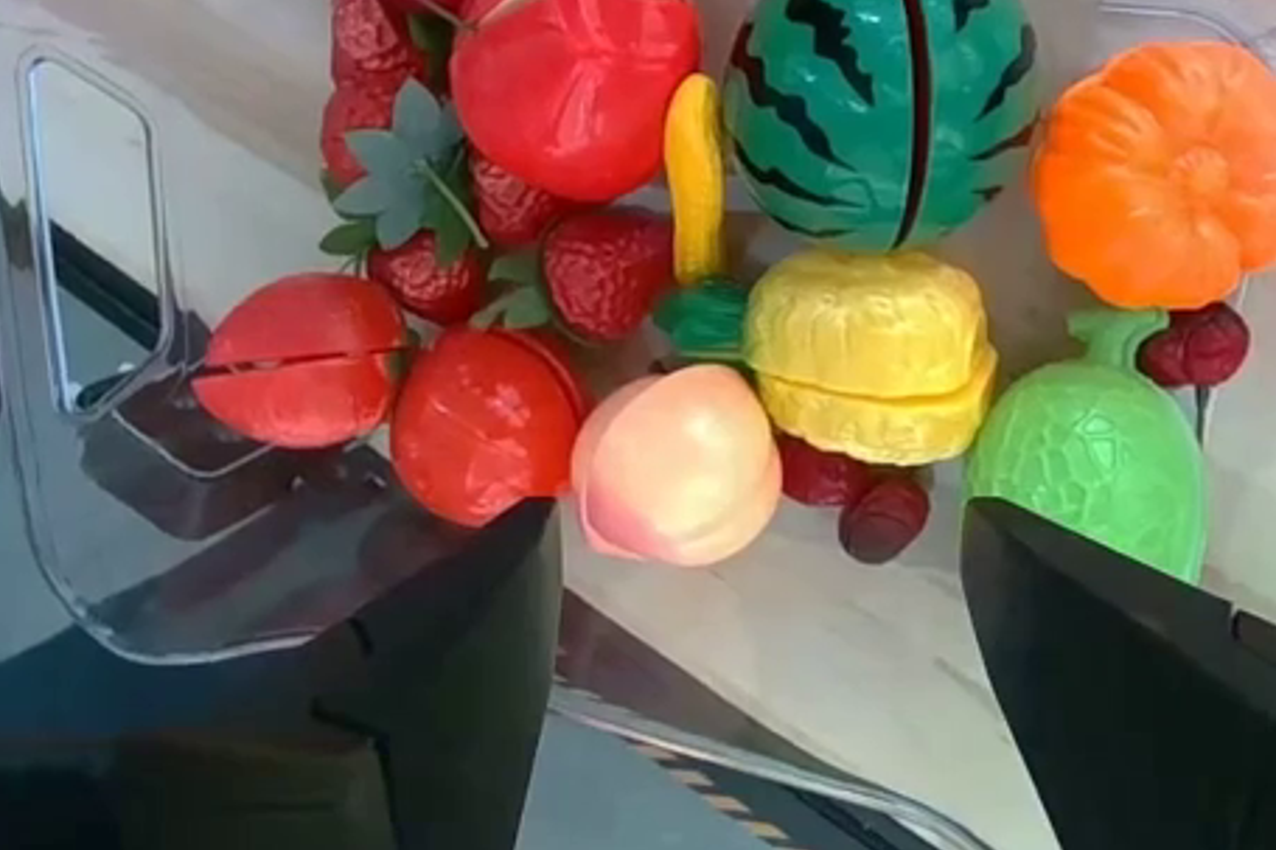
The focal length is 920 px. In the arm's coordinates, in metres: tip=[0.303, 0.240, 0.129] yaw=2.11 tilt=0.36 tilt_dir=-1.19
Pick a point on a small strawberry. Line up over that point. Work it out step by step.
Small strawberry: at (1193, 354)
Spot straight below the gripper: (903, 353)
Error right in the picture ≈ 0.057 m
Error up in the picture ≈ 0.000 m
Picture right, in the arm's axes = (cos(yaw), sin(yaw)) = (cos(2.11), sin(2.11)) = (-0.513, 0.858)
Picture up, in the arm's axes = (-sin(yaw), cos(yaw)) = (-0.858, -0.513)
Move = error right × picture right + error up × picture up = 0.057 × (-0.513, 0.858) + 0.000 × (-0.858, -0.513) = (-0.029, 0.049) m
Goal = tip + move = (0.303, 0.240) + (-0.029, 0.049) = (0.274, 0.289) m
Distance to move = √((-0.029)² + 0.049²) = 0.057 m
Lined up to begin with (within 0.02 m)? 0.057 ≥ 0.02, so no
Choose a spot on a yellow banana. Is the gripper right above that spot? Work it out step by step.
Yellow banana: at (694, 144)
Spot straight below the gripper: (903, 353)
Error right in the picture ≈ -0.047 m
Error up in the picture ≈ 0.041 m
Picture right, in the arm's axes = (cos(yaw), sin(yaw)) = (cos(2.11), sin(2.11)) = (-0.513, 0.858)
Picture up, in the arm's axes = (-sin(yaw), cos(yaw)) = (-0.858, -0.513)
Move = error right × picture right + error up × picture up = -0.047 × (-0.513, 0.858) + 0.041 × (-0.858, -0.513) = (-0.011, -0.061) m
Goal = tip + move = (0.303, 0.240) + (-0.011, -0.061) = (0.292, 0.179) m
Distance to move = √((-0.011)² + (-0.061)²) = 0.062 m
Lined up (within 0.02 m)? 0.062 ≥ 0.02, so no
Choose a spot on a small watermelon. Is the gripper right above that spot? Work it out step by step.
Small watermelon: at (881, 88)
Spot straight below the gripper: (903, 353)
Error right in the picture ≈ -0.005 m
Error up in the picture ≈ 0.052 m
Picture right, in the arm's axes = (cos(yaw), sin(yaw)) = (cos(2.11), sin(2.11)) = (-0.513, 0.858)
Picture up, in the arm's axes = (-sin(yaw), cos(yaw)) = (-0.858, -0.513)
Move = error right × picture right + error up × picture up = -0.005 × (-0.513, 0.858) + 0.052 × (-0.858, -0.513) = (-0.042, -0.031) m
Goal = tip + move = (0.303, 0.240) + (-0.042, -0.031) = (0.261, 0.209) m
Distance to move = √((-0.042)² + (-0.031)²) = 0.052 m
Lined up (within 0.02 m)? 0.052 ≥ 0.02, so no
